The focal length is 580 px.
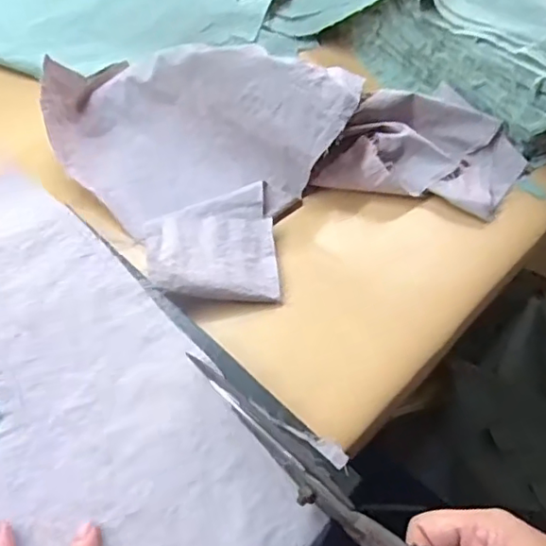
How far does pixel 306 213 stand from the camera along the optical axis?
484 millimetres

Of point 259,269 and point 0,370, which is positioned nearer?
point 0,370

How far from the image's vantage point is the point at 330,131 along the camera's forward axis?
1.499 ft

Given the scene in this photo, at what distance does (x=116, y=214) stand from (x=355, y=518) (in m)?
0.301

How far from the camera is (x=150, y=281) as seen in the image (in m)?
0.408

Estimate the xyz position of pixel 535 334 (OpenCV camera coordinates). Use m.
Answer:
(0.365, 0.086, 0.803)

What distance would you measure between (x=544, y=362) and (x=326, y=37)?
0.515 meters

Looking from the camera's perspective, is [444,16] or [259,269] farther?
[444,16]

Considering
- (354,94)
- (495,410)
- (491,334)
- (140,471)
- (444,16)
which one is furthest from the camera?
(491,334)

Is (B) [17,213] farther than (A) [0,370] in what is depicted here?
Yes

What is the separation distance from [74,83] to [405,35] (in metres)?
0.317

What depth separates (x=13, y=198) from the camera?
1.493ft

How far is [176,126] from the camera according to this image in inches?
20.28

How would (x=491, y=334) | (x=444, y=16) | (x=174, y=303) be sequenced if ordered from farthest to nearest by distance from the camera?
(x=491, y=334) > (x=444, y=16) > (x=174, y=303)

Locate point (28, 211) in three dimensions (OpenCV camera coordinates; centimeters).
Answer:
(-18.8, -4.8, 44.4)

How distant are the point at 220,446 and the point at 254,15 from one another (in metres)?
0.441

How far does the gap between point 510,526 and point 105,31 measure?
552 millimetres

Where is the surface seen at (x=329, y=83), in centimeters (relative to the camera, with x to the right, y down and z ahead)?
(4.5, -15.3, 46.4)

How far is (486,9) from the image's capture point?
0.548 m

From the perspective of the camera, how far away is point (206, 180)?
0.493 m

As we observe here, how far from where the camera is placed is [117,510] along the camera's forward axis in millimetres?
322

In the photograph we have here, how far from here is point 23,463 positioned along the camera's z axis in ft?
1.096

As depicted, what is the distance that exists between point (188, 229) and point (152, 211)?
49 millimetres
